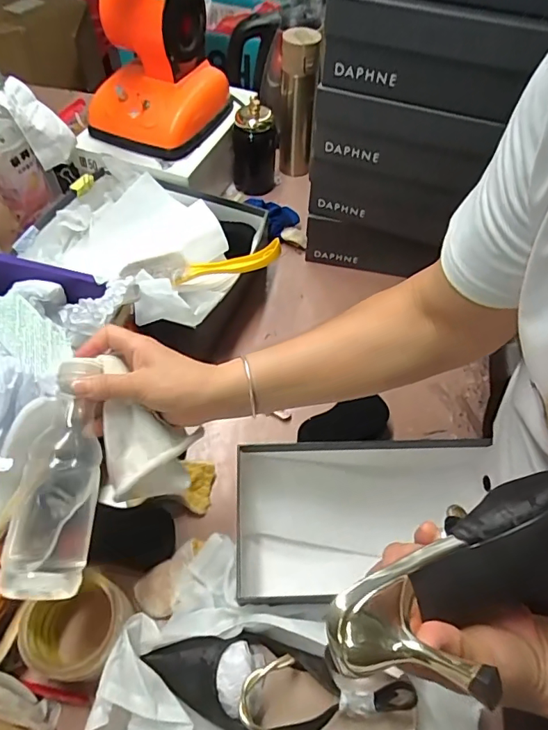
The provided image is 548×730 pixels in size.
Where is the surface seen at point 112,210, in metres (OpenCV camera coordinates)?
(-0.257, -0.246, 0.760)

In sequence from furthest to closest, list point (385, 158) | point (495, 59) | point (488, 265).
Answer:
1. point (385, 158)
2. point (495, 59)
3. point (488, 265)

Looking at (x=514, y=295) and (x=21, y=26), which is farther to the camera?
(x=21, y=26)

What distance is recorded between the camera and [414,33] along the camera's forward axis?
51.6 centimetres

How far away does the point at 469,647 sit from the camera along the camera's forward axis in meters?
0.259

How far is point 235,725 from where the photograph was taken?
435mm

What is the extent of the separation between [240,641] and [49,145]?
699 millimetres

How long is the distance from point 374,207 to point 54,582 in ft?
1.954

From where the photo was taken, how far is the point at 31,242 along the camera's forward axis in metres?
0.692

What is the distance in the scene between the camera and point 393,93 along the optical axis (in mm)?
562

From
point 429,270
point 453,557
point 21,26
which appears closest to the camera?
point 453,557

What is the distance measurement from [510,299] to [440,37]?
1.173ft

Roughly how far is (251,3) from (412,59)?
2.632 feet

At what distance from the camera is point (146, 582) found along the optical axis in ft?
1.684

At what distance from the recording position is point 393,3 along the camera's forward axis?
49.4 cm

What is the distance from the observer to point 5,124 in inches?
26.03

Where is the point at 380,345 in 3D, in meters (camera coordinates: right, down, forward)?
(0.091, -0.017, 0.412)

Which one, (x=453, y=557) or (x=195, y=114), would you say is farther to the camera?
(x=195, y=114)

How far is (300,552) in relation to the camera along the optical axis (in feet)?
1.794

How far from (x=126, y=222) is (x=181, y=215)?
8.9 cm

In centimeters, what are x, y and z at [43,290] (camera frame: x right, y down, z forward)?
(-26.6, -8.6, 55.4)

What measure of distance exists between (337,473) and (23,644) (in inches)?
14.06

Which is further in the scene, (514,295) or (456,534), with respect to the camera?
(514,295)
